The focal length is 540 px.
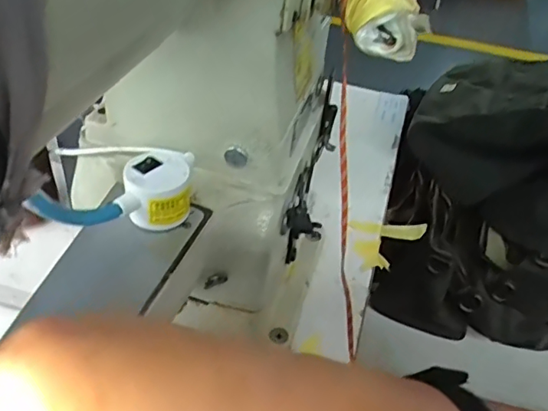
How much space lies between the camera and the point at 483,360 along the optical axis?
2.299 feet

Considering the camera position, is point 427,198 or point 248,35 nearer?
point 248,35

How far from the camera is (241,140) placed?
328mm

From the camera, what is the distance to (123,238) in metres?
0.302

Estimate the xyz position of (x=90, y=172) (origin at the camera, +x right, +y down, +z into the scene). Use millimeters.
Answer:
(-123, -22, 366)

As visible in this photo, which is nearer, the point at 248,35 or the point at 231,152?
the point at 248,35

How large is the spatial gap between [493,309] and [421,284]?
104 mm

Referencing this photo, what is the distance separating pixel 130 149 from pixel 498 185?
422 millimetres

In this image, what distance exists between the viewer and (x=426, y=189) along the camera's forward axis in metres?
0.609

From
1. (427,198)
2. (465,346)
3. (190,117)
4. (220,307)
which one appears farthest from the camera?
(465,346)

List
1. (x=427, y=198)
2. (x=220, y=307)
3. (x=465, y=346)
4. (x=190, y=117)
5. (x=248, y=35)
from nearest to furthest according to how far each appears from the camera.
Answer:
(x=248, y=35)
(x=190, y=117)
(x=220, y=307)
(x=427, y=198)
(x=465, y=346)

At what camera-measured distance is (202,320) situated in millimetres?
402

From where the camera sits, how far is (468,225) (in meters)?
0.628

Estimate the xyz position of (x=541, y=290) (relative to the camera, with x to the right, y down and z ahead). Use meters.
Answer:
(0.307, 0.098, 0.611)

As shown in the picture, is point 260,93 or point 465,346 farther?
point 465,346

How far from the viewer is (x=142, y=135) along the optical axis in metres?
0.346

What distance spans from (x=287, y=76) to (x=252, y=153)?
0.169 ft

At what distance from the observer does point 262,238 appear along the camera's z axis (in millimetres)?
354

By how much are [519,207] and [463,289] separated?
11.6 cm

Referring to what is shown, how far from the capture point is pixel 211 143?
0.335 metres

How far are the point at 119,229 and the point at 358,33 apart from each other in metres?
0.168

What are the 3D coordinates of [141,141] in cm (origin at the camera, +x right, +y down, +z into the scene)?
(-8.5, -4.1, 34.8)

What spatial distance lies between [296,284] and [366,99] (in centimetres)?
34.7
